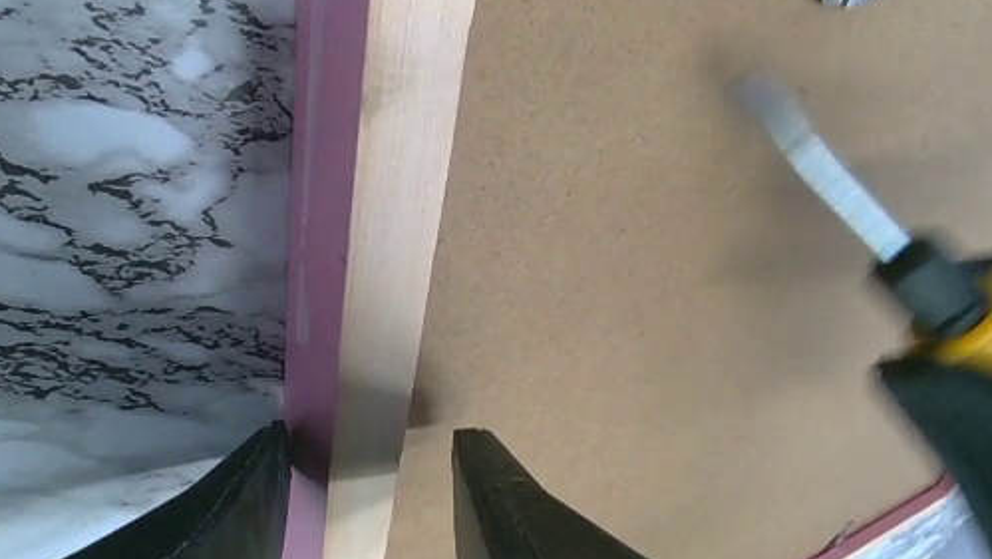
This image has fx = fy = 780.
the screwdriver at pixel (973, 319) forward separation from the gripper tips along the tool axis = 0.006 m
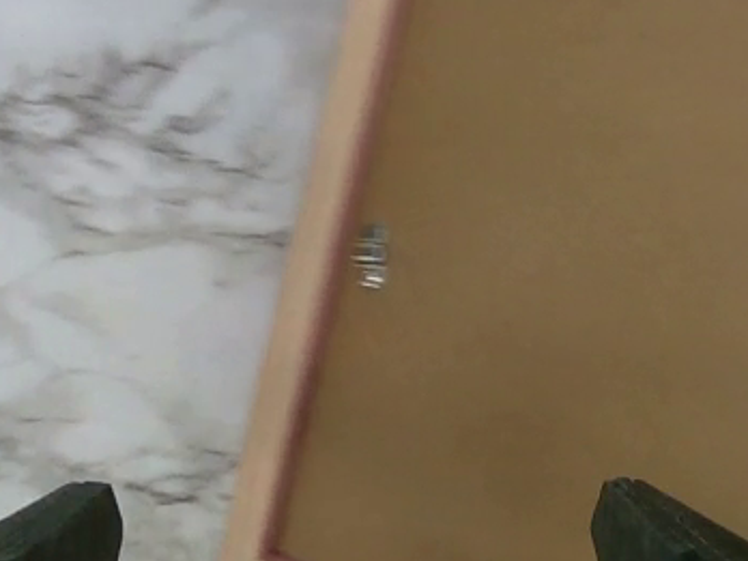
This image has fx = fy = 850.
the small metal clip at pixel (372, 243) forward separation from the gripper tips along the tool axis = 0.135 m
